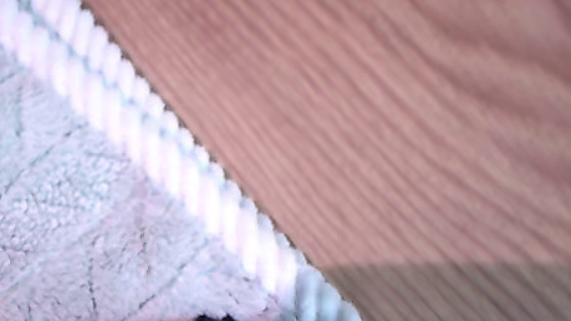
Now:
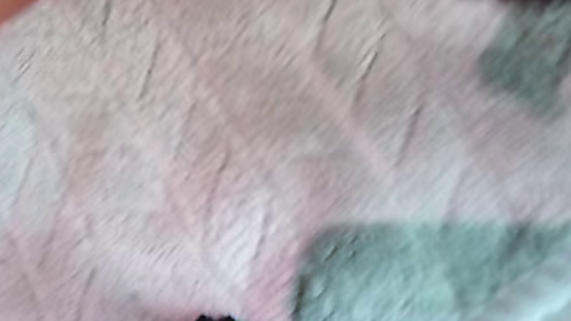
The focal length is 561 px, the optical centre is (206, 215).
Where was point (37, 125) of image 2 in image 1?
out of view
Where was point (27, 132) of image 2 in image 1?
out of view
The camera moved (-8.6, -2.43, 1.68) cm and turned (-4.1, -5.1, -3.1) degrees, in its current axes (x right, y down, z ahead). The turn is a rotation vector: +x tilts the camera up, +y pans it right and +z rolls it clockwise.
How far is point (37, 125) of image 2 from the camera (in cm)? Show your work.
Match in image 1: out of view, so can't triangulate
Depth by eye ≈ 14.2 cm
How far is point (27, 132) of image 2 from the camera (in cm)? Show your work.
Match in image 1: out of view, so can't triangulate
Depth by eye ≈ 14.3 cm
